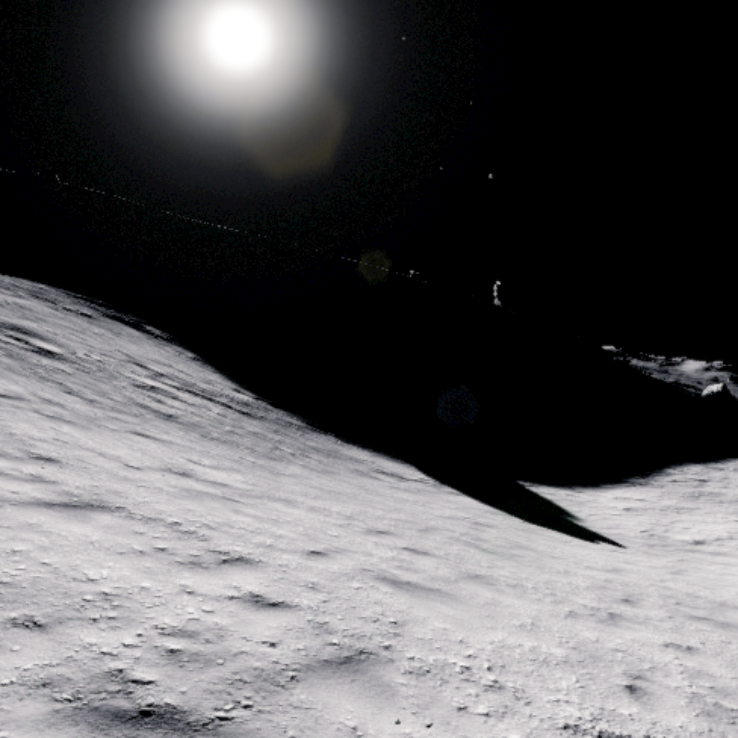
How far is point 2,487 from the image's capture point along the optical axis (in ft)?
21.5

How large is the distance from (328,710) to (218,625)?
4.21ft

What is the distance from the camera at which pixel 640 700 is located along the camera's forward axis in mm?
4952

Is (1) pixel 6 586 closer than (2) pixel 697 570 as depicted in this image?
Yes

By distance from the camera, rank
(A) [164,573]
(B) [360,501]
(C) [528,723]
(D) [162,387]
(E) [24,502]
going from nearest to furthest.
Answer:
1. (C) [528,723]
2. (A) [164,573]
3. (E) [24,502]
4. (B) [360,501]
5. (D) [162,387]

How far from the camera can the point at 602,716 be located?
4.52 m

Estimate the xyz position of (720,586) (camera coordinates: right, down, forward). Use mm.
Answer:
(8594, 5263, 11577)

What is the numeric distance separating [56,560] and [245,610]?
1.82 metres

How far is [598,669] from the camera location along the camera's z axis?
5496 mm

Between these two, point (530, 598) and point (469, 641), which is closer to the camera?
point (469, 641)

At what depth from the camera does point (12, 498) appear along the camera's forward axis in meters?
6.28

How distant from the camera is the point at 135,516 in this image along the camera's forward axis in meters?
6.76

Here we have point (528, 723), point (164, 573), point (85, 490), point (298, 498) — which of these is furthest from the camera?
point (298, 498)

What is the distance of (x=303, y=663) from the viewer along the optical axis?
14.1 feet

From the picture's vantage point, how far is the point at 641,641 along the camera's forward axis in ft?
22.0

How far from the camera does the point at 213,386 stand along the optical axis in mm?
23730

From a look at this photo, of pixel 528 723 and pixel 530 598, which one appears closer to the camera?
pixel 528 723

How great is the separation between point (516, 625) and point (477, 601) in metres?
0.71

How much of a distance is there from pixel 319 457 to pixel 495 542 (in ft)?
24.9

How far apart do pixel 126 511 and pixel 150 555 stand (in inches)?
58.1

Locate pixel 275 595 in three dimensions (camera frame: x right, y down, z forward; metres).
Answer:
(-0.95, 2.36, 5.44)

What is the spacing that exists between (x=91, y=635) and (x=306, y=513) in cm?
568

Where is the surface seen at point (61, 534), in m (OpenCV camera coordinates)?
(-3.21, 1.72, 5.59)
